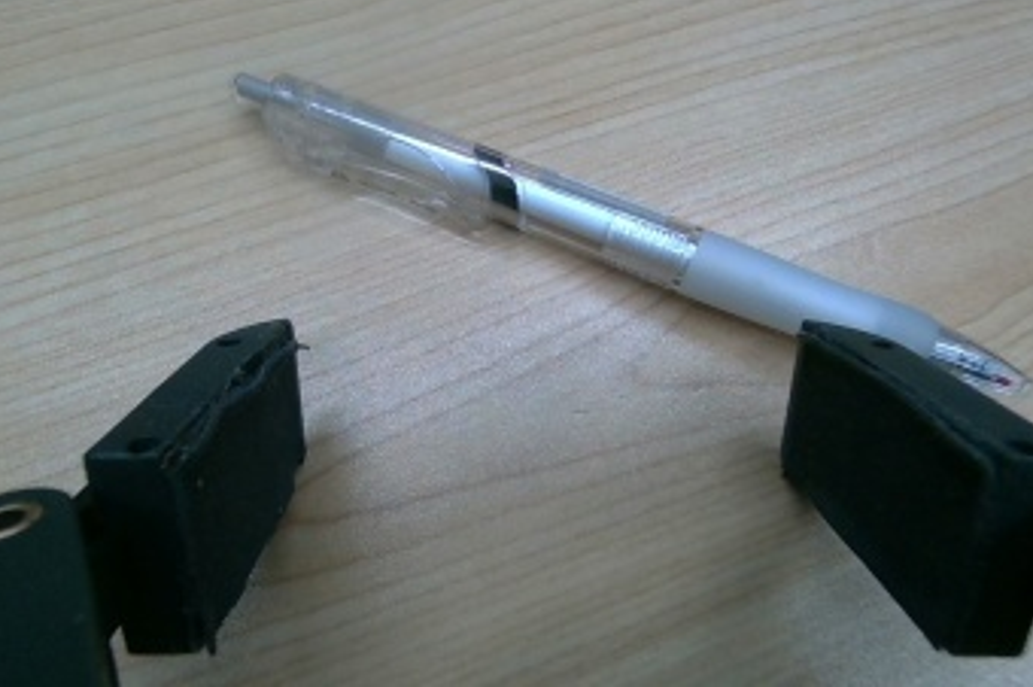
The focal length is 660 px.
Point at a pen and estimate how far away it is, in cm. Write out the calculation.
Location: (356, 144)
Edges: (263, 110), (1018, 389)
Span in the image = sqrt((1018 - 263)^2 + (389 - 110)^2) = 805 px
Real span: about 14.7 cm
Depth = focal length * real span / span in the image = 660 * 14.7 / 805 = 12.1 cm
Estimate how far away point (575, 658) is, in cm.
9.3
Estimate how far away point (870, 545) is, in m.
0.08
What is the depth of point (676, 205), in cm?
12.9
